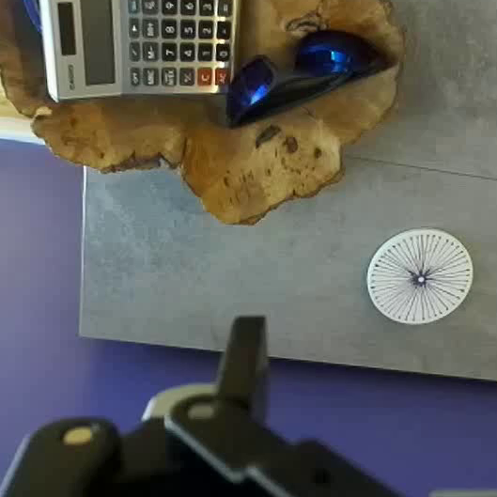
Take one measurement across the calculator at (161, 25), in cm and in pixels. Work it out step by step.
Actual size ≈ 14.2 cm
Opposite edges: (41, 25), (237, 25)
Size in the image = 237 - 41 = 196 px
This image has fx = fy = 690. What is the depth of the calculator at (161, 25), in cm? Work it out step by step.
Depth = focal length * actual size / size in the image = 690 * 14.2 / 196 = 50.0 cm
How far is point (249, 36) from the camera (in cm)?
55.1
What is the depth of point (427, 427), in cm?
69.6
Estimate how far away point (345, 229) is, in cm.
66.1
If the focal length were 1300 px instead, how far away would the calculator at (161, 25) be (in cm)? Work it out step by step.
Depth = focal length * actual size / size in the image = 1300 * 14.2 / 196 = 94.2 cm
